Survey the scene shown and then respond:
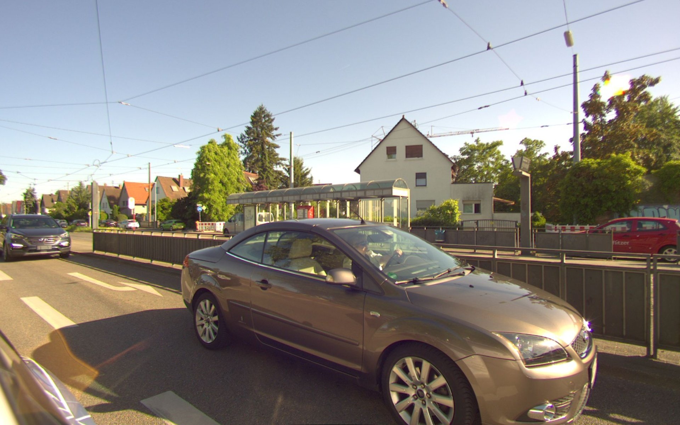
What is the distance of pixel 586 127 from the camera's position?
22.8m

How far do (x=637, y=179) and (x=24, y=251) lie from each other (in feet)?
91.2

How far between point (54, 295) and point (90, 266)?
16.8 ft

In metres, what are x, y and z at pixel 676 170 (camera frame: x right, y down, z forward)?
(16.65, -1.91, 17.20)

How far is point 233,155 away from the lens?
162ft

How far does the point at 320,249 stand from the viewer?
4.29 meters

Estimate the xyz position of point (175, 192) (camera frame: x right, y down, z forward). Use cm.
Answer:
(-3238, -364, 7203)

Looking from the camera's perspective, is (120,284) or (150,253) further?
(150,253)

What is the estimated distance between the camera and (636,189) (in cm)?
1842

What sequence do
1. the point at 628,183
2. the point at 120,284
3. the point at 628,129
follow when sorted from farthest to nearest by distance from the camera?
1. the point at 628,129
2. the point at 628,183
3. the point at 120,284

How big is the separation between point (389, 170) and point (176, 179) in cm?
5483

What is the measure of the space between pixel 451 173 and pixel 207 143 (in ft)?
109

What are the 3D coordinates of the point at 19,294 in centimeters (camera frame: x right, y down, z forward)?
(-622, 159, 697)

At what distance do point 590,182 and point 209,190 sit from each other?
39.1 m

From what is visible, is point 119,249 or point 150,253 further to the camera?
point 119,249

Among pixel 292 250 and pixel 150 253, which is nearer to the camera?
pixel 292 250

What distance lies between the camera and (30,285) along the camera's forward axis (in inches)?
314

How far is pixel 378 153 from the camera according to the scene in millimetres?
37018

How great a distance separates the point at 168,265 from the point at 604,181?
20683 millimetres

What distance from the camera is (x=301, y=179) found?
64.9 m

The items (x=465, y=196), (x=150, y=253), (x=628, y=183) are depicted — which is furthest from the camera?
(x=465, y=196)

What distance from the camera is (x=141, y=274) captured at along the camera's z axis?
9445 millimetres

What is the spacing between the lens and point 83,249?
54.2 feet
